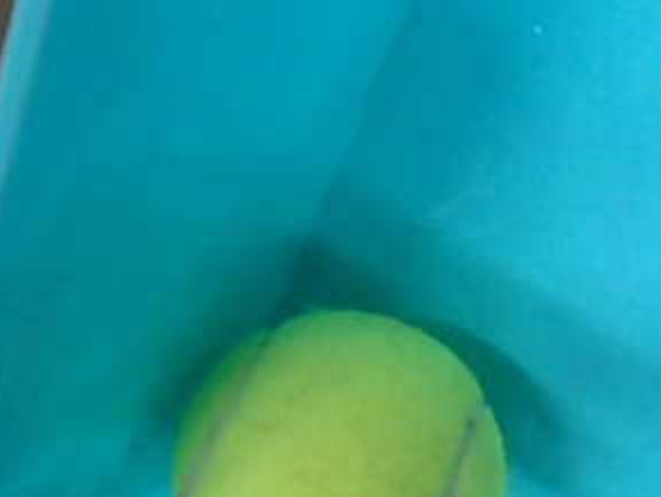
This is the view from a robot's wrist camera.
Please report the distance between the lens and the spot at pixel (495, 397). Roughly is fine.

Around 20 centimetres.

Is the spot at pixel (208, 320) less than 30 centimetres from the camera?

yes

Hey, which is nearer the camera, the spot at pixel (115, 283) or the spot at pixel (194, 436)?

The spot at pixel (115, 283) is the nearer one.

Now find how far the spot at pixel (495, 397) is from the spot at pixel (194, 436). Roughly is fine.

Close to 7 centimetres.

what depth is the spot at pixel (570, 463) at
Roughly is fine.

The depth is 19 centimetres.

How far apart, point to point, are the spot at pixel (190, 185) and the spot at pixel (115, 283)? Roughly is fine.

Roughly 2 centimetres in a straight line.

